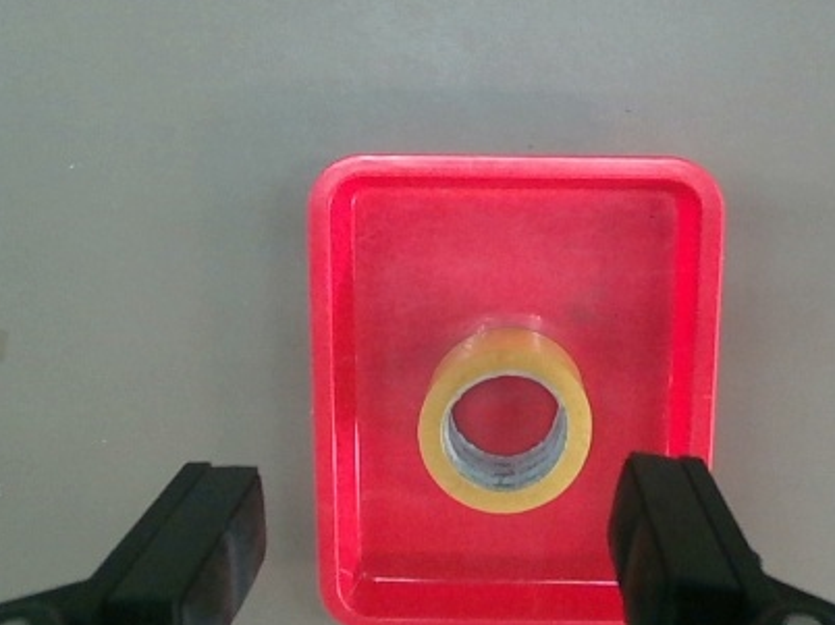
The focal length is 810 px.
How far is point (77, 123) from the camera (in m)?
0.54
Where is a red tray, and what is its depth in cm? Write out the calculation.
Location: (595, 254)
Opposite edges: (315, 394), (713, 398)
Apparent size = sqrt((713 - 315)^2 + (398 - 394)^2) = 398 px
True size ≈ 26.5 cm
Depth = focal length * true size / apparent size = 810 * 26.5 / 398 = 53.9 cm
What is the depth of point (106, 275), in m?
0.56
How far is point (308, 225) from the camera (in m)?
0.52
